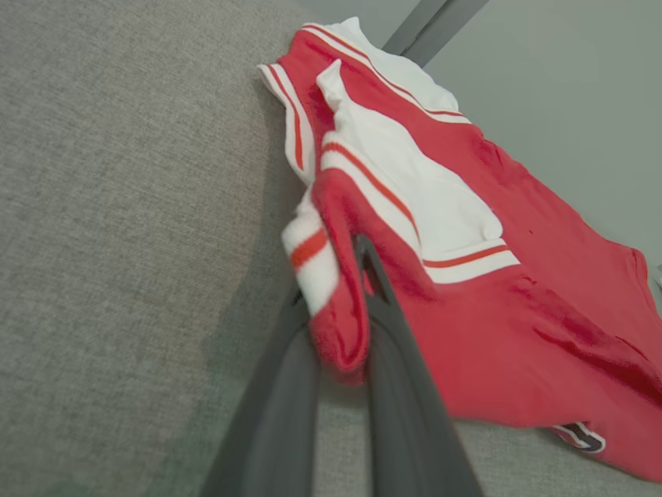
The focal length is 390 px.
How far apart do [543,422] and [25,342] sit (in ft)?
0.673

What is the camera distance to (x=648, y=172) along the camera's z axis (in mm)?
761

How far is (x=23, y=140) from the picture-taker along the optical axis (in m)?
0.114

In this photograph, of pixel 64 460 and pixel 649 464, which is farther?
pixel 649 464

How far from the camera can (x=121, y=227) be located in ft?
0.392

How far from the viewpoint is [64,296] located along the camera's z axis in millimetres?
104

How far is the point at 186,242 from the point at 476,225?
6.09 inches

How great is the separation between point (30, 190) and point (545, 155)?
832 mm

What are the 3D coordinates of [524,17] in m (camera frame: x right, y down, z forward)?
(0.286, -0.340, 0.532)

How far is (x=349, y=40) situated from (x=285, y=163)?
0.134 meters

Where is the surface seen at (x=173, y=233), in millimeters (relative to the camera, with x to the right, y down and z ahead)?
(-53, -5, 128)

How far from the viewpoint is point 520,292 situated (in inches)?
8.28

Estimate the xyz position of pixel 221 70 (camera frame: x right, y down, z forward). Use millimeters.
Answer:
(-52, -86, 177)

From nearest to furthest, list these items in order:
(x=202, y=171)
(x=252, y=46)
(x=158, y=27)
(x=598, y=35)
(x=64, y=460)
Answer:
(x=64, y=460), (x=202, y=171), (x=158, y=27), (x=252, y=46), (x=598, y=35)

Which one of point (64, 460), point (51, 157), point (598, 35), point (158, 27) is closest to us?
point (64, 460)

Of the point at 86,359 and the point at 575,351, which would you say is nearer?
the point at 86,359

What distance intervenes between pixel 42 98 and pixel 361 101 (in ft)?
0.530

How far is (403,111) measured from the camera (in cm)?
25.2

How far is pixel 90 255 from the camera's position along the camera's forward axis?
112 mm

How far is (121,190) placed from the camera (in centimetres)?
12.5

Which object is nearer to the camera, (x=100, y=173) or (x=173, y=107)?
(x=100, y=173)

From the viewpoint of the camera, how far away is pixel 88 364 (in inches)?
3.97

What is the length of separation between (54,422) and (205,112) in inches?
4.82
